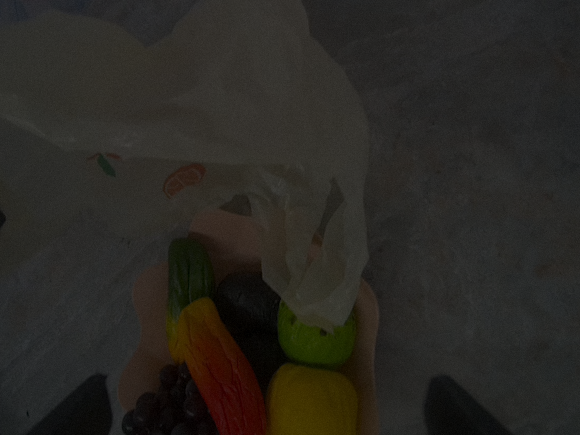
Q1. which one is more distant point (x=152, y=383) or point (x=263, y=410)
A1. point (x=152, y=383)

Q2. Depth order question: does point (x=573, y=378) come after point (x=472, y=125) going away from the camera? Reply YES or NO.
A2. NO

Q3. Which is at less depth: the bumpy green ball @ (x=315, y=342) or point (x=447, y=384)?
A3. point (x=447, y=384)

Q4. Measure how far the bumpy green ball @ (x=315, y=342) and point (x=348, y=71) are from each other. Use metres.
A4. approximately 0.291 metres

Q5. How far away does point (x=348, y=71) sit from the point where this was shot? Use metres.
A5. approximately 0.416 metres

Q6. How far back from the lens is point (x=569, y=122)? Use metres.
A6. approximately 0.339 metres

